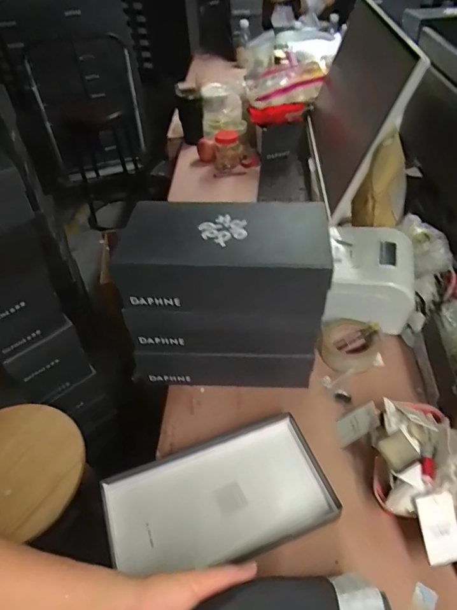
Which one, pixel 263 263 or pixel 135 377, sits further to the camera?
pixel 135 377

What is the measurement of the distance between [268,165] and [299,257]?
91.3 centimetres

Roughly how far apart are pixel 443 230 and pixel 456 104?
0.866 ft

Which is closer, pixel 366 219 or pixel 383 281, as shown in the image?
pixel 383 281

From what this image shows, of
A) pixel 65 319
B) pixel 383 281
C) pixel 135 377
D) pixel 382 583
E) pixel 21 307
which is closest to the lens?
pixel 382 583

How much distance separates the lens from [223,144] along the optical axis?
1.336 metres

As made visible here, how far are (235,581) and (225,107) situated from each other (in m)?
1.467

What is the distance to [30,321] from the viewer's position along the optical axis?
33.20 inches

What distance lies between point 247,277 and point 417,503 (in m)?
0.347

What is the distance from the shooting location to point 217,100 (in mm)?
1449

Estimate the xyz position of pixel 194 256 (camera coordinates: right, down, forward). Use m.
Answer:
(-0.046, -0.065, 0.560)

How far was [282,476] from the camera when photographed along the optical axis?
608 mm

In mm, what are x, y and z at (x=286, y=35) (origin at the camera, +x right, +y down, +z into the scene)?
(294, -1373, 2122)

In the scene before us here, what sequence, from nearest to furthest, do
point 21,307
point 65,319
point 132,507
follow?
1. point 132,507
2. point 21,307
3. point 65,319

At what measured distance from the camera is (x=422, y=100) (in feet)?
3.201

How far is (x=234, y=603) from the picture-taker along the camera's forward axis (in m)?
0.353

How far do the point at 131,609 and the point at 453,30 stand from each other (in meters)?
2.048

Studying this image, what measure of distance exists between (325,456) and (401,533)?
147 millimetres

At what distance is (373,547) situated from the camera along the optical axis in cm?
54.5

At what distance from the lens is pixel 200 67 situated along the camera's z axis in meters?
2.285

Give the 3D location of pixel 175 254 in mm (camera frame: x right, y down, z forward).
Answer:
(-71, -69, 563)

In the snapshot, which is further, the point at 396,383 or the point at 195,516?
the point at 396,383

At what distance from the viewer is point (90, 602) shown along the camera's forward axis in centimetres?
33.1
